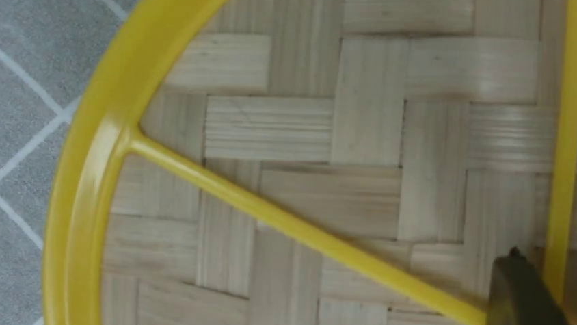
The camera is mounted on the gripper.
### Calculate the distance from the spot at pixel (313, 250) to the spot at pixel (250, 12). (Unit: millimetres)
about 56 millimetres

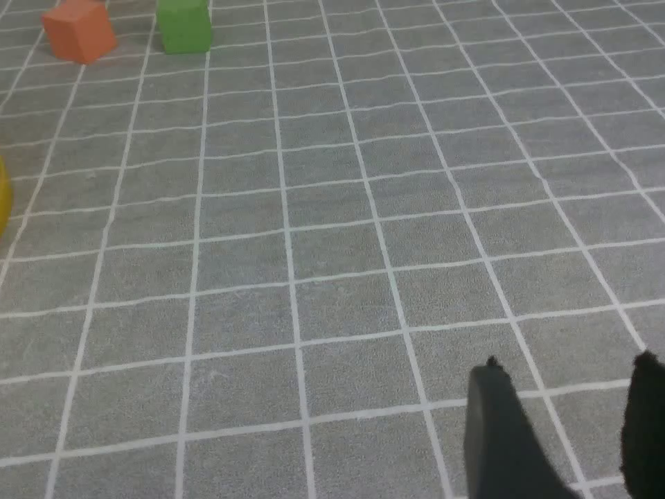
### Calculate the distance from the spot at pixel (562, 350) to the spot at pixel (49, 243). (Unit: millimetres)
about 269 millimetres

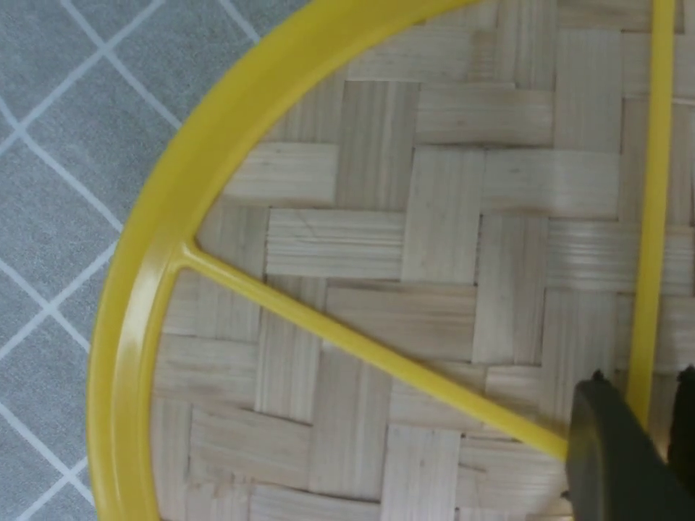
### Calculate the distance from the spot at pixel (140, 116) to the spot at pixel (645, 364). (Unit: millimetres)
about 174 millimetres

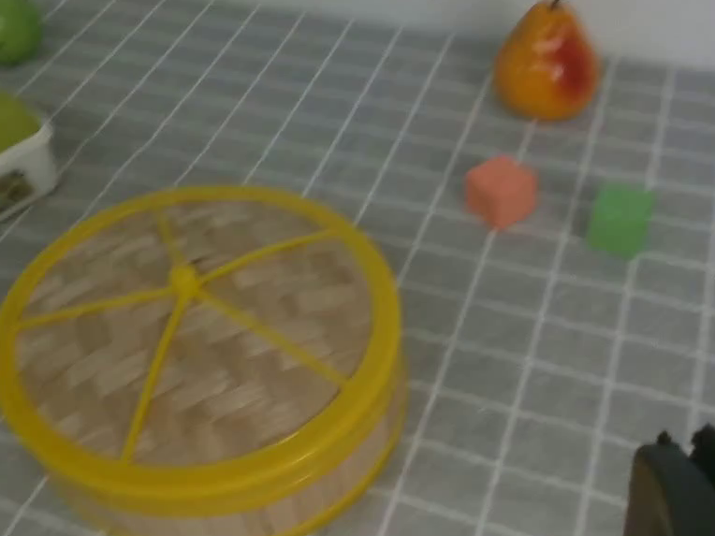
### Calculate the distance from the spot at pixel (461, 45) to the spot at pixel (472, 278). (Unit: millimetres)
about 279 millimetres

